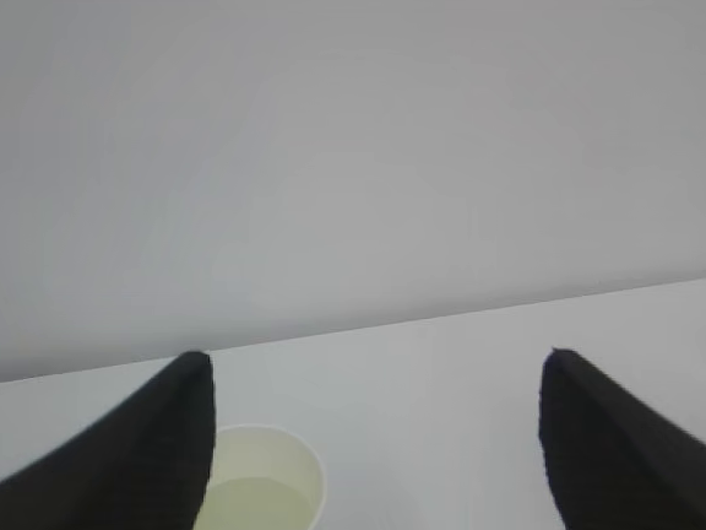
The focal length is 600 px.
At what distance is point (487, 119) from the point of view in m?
0.539

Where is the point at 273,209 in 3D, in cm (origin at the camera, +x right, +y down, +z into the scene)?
(-7.1, -5.0, 54.0)

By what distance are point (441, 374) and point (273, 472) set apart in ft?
0.803

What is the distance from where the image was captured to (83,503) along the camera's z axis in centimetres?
7.2

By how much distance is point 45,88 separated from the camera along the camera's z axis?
17.64 inches

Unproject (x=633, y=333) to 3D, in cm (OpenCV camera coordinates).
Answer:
(27.4, 6.6, 59.2)

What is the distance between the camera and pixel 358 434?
0.476 m

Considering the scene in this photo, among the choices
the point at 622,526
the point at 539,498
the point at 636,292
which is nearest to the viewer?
the point at 622,526

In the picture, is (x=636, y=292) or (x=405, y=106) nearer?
(x=405, y=106)

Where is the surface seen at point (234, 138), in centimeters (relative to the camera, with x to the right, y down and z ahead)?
(-9.8, -10.5, 49.8)

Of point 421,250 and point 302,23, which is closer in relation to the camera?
point 302,23

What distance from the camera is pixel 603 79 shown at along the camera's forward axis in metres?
0.543

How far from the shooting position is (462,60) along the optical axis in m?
0.505

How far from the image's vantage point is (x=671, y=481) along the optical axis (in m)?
0.074

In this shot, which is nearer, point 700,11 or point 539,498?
point 539,498

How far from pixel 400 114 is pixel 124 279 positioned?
284mm

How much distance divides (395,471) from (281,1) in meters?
0.357

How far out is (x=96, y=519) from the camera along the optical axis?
74mm

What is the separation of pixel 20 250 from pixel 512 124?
44.0 centimetres

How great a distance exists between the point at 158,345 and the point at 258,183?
0.191 metres

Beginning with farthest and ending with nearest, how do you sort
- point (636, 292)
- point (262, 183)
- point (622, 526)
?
point (636, 292), point (262, 183), point (622, 526)

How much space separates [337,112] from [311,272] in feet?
0.525

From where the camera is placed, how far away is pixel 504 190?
58.5 centimetres
